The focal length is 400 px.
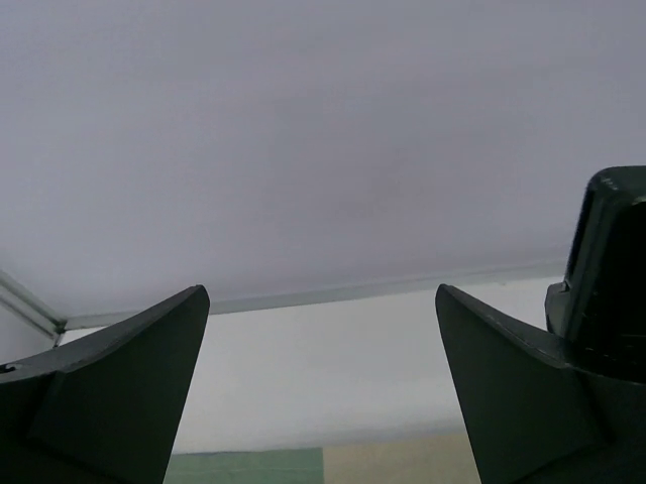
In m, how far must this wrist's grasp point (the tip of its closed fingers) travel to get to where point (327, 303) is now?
0.443

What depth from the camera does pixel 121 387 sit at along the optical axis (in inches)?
3.47

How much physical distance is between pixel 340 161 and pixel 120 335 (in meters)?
0.378

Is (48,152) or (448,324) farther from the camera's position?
(48,152)

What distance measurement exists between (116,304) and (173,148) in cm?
34.7

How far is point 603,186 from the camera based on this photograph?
8.1cm

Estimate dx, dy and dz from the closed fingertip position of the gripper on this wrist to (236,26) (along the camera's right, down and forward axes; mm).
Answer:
(-76, -212, 196)

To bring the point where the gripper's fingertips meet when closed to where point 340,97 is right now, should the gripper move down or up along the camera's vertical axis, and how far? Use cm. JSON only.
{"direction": "up", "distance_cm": 16.7}

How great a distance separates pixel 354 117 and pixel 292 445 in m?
0.375

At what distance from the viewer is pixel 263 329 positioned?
579 millimetres

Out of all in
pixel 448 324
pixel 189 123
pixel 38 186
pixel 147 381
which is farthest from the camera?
pixel 38 186

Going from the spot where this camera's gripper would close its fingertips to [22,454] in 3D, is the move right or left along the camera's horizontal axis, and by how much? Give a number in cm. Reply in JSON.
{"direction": "left", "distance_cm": 4.6}

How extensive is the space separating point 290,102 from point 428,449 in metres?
0.387

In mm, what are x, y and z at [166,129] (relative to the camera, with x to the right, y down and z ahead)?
(-170, -127, 420)

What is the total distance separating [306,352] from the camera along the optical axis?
21.24 inches

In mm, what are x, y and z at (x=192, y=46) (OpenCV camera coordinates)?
(-121, -184, 358)

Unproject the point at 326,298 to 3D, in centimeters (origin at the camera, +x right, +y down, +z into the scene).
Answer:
(0.2, 7.6, 59.6)

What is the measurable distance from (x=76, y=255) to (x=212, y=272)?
19.5cm

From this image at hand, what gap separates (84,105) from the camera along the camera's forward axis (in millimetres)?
400

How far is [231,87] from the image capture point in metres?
0.386

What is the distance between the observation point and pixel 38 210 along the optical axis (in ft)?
1.658

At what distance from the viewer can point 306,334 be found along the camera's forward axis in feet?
1.831

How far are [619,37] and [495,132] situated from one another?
125 mm

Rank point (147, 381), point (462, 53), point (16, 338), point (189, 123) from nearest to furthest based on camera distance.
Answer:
point (147, 381) → point (462, 53) → point (189, 123) → point (16, 338)

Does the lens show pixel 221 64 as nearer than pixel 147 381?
No

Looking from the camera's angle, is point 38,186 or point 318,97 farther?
point 38,186

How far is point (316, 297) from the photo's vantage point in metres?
0.600
